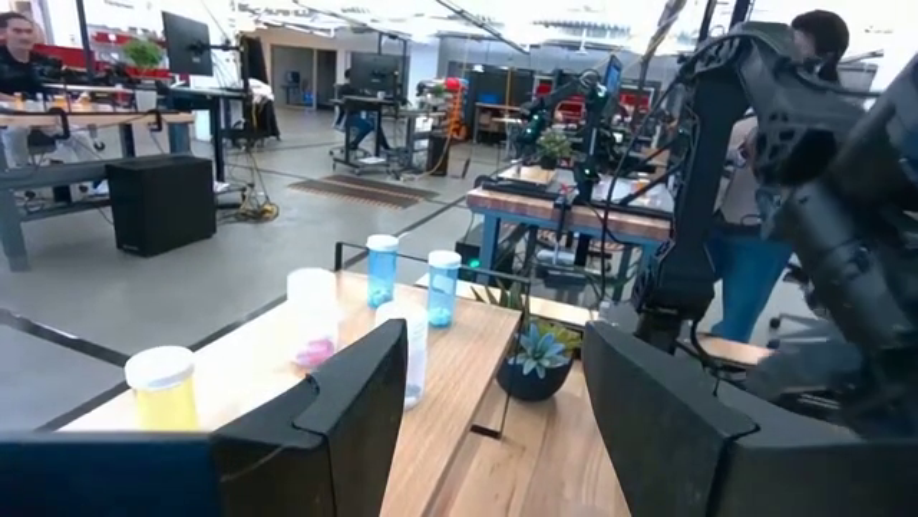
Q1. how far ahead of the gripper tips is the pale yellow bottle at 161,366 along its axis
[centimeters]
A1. 8.5

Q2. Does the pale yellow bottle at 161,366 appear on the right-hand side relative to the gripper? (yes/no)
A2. no

